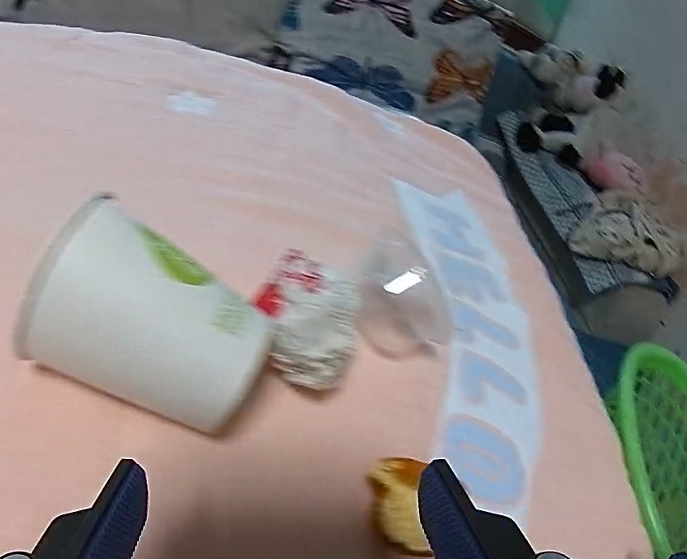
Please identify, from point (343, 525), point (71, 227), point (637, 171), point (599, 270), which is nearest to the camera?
point (71, 227)

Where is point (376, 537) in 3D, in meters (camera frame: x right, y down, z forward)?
(0.016, 0.109, 0.193)

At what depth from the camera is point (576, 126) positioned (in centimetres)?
120.0

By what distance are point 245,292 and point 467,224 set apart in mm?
241

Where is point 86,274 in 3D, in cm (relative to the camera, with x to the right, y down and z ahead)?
(-8.3, -0.3, 14.8)

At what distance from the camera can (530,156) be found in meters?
1.281

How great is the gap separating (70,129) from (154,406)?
0.242 m

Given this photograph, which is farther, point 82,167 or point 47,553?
point 82,167

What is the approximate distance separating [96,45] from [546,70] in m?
1.249

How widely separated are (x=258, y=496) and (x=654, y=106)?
143.0 cm

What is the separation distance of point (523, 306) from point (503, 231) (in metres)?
0.101

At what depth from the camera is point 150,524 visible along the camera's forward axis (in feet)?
0.516

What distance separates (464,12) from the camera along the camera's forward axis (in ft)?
3.593

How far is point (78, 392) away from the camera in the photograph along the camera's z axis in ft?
0.595

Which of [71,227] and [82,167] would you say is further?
[82,167]

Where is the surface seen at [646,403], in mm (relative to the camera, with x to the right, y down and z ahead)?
(330, 119, 454)

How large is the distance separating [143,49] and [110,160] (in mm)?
214

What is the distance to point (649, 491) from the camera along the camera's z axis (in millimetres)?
273

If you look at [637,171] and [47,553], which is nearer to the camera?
[47,553]

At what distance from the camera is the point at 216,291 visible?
0.175 metres

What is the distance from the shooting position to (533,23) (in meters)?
1.612

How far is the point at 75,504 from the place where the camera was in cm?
14.9

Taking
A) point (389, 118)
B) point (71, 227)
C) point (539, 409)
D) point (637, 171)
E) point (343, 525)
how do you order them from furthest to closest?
point (637, 171), point (389, 118), point (539, 409), point (343, 525), point (71, 227)
